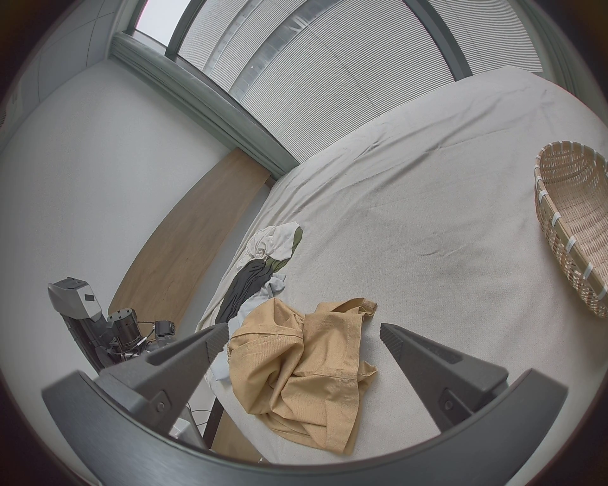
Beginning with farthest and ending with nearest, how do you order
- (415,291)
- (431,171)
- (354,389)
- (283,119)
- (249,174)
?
(249,174) > (283,119) > (431,171) > (415,291) > (354,389)

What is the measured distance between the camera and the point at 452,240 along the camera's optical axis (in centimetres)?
20.9

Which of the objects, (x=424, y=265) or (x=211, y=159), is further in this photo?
(x=211, y=159)

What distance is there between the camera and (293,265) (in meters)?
0.493

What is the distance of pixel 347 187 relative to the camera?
52.6 cm

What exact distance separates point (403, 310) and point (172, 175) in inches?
54.48

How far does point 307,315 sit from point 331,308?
0.154ft

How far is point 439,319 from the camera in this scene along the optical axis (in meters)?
0.171

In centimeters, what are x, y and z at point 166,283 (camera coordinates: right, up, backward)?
(-75.6, -21.4, -72.7)

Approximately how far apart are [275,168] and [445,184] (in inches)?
51.70

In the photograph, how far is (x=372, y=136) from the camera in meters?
0.647

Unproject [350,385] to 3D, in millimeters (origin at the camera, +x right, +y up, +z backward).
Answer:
(57, -174, -158)

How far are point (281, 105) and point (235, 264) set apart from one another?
3.804 ft

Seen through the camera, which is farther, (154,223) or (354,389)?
(154,223)

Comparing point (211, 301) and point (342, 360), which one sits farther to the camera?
point (211, 301)

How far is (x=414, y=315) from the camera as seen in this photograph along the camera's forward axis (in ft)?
0.653

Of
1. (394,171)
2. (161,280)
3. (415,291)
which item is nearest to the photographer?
(415,291)

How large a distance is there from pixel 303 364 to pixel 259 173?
141.0 centimetres

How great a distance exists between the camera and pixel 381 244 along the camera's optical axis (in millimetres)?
316

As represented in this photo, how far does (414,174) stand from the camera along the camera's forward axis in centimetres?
34.4

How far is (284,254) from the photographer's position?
1.814ft

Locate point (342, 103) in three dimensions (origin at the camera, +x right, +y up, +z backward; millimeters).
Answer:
(256, 933, -873)

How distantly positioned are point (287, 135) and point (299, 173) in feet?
1.359
